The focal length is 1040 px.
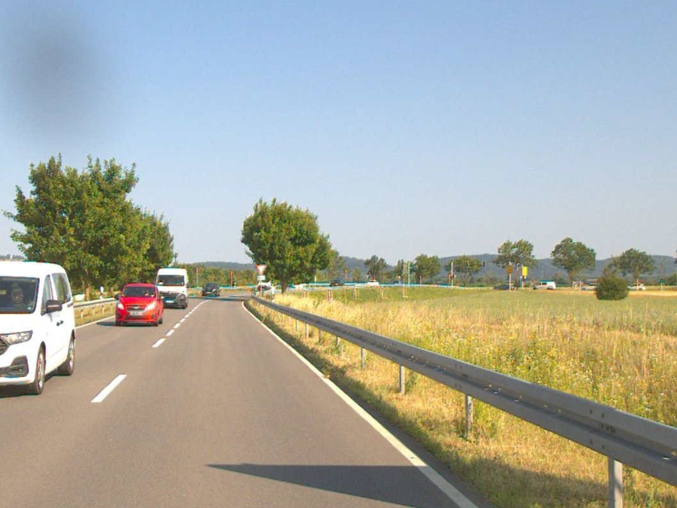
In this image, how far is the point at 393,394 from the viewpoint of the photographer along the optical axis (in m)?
14.4

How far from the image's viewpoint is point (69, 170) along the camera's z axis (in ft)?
222

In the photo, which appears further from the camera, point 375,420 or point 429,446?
point 375,420

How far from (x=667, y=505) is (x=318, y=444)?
3.90 metres

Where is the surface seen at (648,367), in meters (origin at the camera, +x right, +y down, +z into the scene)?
(3.89, 1.36, 13.47)

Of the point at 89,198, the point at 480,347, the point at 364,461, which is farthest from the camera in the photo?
the point at 89,198

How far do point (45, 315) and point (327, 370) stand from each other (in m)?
5.19

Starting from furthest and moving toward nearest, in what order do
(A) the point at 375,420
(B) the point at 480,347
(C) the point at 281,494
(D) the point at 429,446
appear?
(B) the point at 480,347 → (A) the point at 375,420 → (D) the point at 429,446 → (C) the point at 281,494

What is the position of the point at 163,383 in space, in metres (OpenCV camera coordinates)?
(-2.72, 1.91, 15.92)

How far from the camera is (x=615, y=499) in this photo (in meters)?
7.23

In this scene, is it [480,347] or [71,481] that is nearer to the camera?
[71,481]

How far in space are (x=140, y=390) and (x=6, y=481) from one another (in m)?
6.81

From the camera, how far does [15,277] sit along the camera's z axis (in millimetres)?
15818

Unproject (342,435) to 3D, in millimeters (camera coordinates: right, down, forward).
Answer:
(46, 1793, 10742)

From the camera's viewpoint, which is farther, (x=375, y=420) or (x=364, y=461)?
(x=375, y=420)

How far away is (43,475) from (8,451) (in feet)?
4.61

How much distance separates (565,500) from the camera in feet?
24.3

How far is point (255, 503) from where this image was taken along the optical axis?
286 inches

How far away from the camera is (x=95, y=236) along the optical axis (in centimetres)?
6668

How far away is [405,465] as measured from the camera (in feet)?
29.6

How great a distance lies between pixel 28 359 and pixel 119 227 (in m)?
54.5

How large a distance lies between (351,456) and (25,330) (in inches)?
259

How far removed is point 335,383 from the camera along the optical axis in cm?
1650
